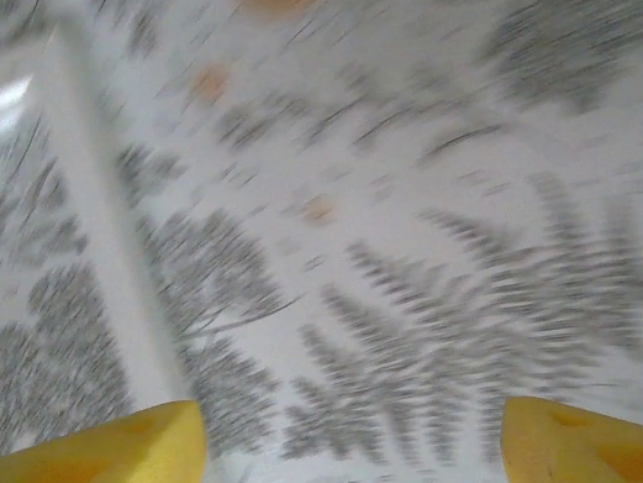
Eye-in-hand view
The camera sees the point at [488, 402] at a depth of 17.8 centimeters.
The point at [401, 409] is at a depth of 18.4 centimeters.
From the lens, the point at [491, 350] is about 17.7 centimeters away.
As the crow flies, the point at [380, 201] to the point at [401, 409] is 8.0 centimeters.
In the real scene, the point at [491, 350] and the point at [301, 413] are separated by 7.8 centimeters, point to point.
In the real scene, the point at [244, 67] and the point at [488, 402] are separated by 15.8 centimeters, point to point.
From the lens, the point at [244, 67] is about 18.9 centimeters away.
